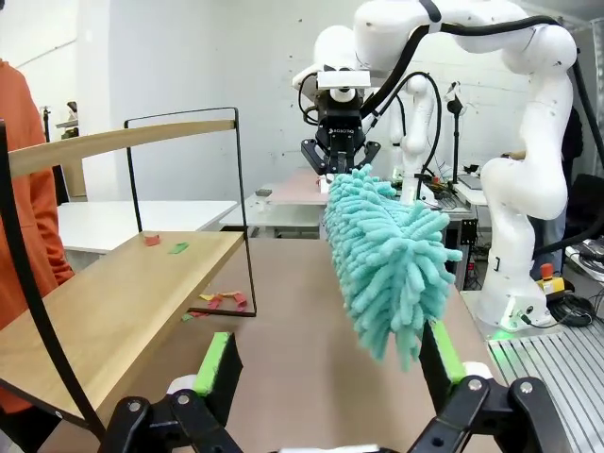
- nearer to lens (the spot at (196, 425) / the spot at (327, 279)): The spot at (196, 425).
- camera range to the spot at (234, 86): 322.0 centimetres.
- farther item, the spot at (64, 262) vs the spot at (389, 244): The spot at (64, 262).
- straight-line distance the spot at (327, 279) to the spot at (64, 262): 64.1 centimetres.
